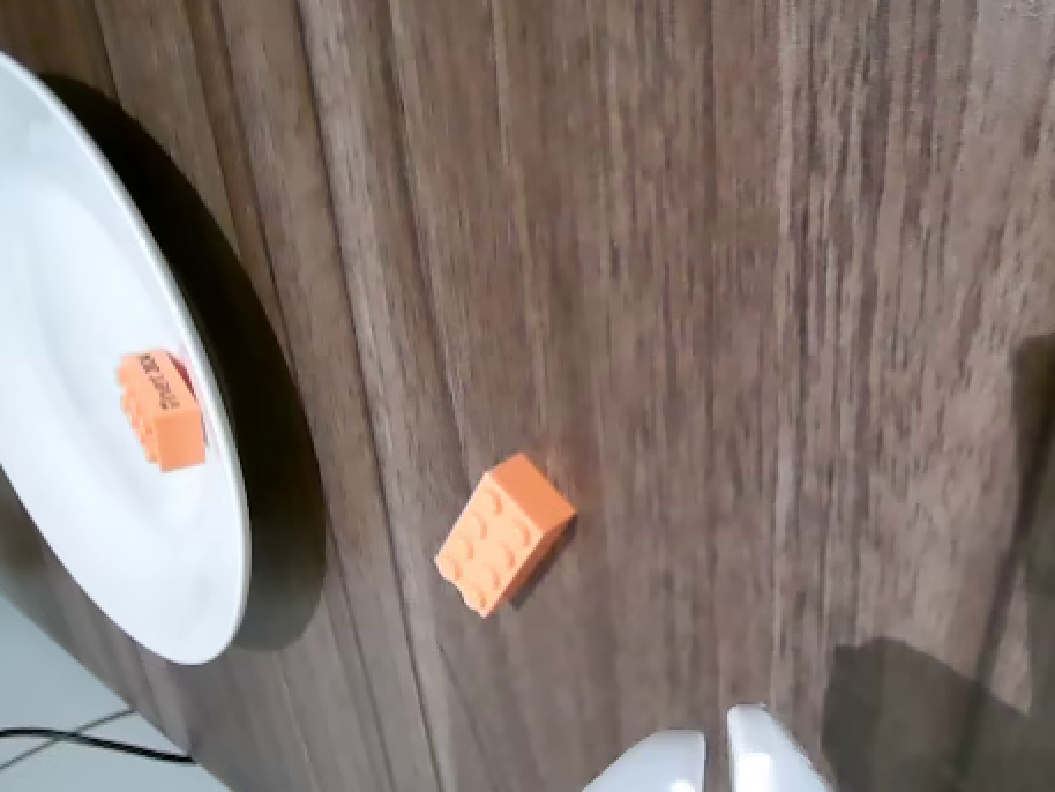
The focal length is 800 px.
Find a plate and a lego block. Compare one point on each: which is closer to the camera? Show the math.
Plate: at (65, 289), depth ≈ 27.6 cm
Lego block: at (513, 520), depth ≈ 16.0 cm
Compare the depths: 16.0 < 27.6
Answer: lego block
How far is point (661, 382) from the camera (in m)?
0.14
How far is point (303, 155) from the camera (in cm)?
17.5
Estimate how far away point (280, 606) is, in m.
0.27
